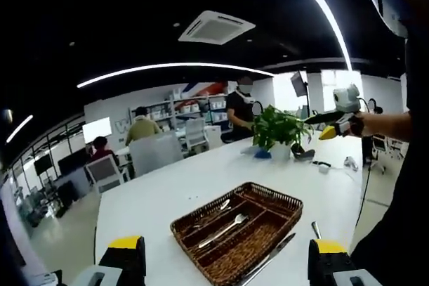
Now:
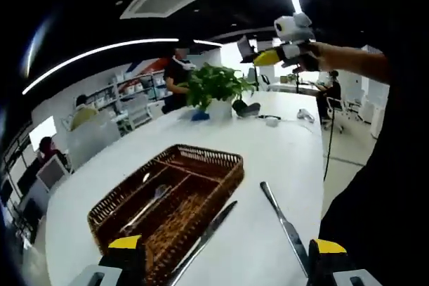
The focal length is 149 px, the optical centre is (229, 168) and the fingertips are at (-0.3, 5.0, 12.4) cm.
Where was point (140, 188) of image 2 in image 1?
[225, 214]
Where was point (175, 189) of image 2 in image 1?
[255, 219]
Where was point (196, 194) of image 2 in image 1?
[267, 224]
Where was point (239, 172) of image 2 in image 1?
[299, 213]
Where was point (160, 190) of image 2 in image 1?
[240, 218]
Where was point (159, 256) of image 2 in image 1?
[238, 264]
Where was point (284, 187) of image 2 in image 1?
[327, 228]
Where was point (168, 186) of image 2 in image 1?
[245, 215]
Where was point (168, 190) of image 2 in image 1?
[247, 219]
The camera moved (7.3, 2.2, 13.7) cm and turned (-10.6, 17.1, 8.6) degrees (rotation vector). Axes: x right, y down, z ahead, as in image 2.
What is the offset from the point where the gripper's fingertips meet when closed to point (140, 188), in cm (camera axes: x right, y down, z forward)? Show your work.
Same point in image 1: (225, 214)
Lens distortion: too large to triangulate
Depth by eye ≈ 29.3 cm
Right of the camera ≈ -20.3 cm
Down from the camera ≈ 4.5 cm
From the fingertips = (right, down, depth) - fingertips = (-20.3, 4.5, 29.3) - (-0.3, 5.0, 12.4) = (-20.0, -0.5, 16.9) cm
If I closed now, would that point be between the fingertips? no
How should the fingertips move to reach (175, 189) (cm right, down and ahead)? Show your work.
Same point in image 1: (255, 219)
Lens distortion: too large to triangulate
Depth by eye ≈ 28.1 cm
Right of the camera ≈ -10.9 cm
Down from the camera ≈ 4.1 cm
From the fingertips = (right, down, depth) - fingertips = (-10.9, 4.1, 28.1) - (-0.3, 5.0, 12.4) = (-10.6, -0.9, 15.7) cm
If I closed now, would that point be between the fingertips? no
